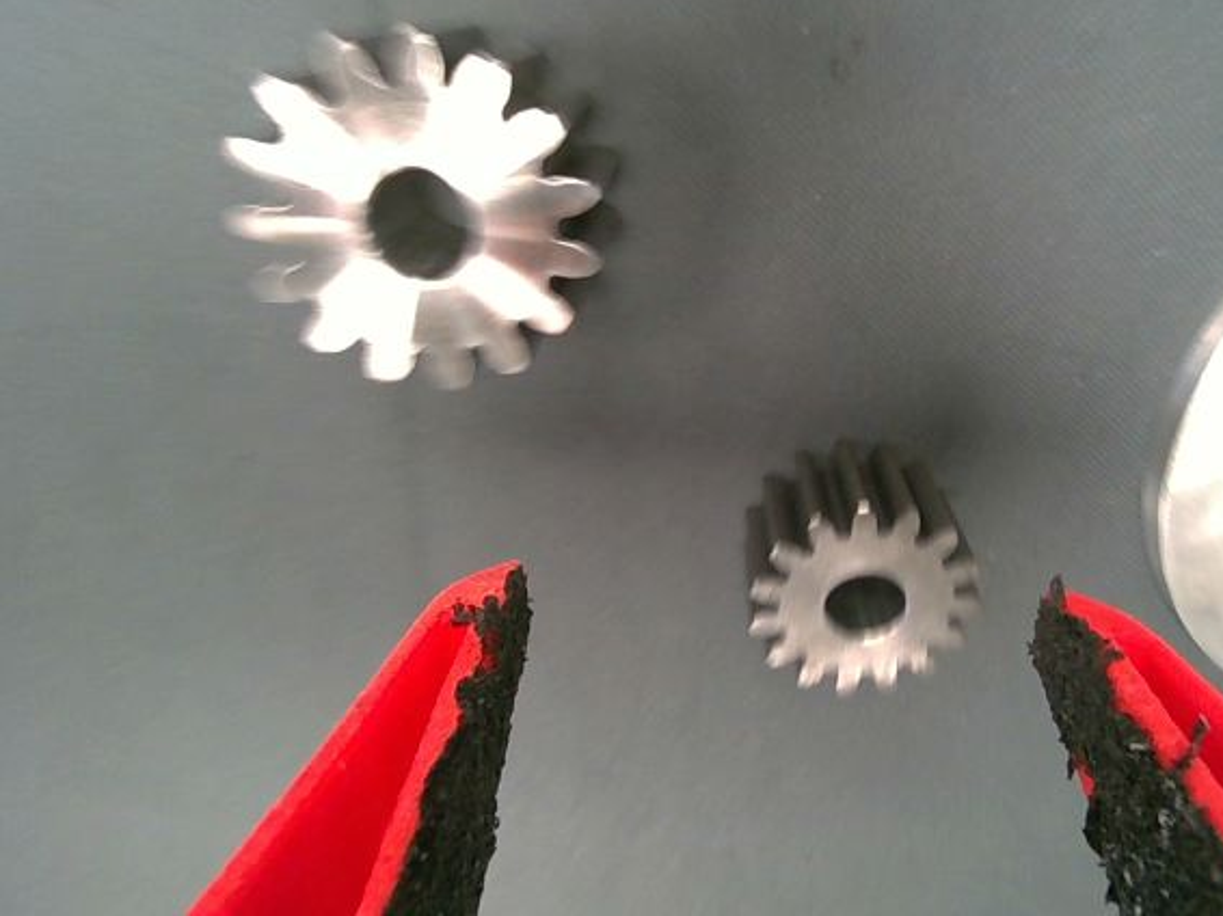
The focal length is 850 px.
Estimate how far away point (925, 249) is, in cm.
15.2
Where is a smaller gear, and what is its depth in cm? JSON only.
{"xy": [865, 571], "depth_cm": 15.5}
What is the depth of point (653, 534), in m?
0.179
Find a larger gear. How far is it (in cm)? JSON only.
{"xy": [422, 204], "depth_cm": 12.0}
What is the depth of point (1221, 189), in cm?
14.7
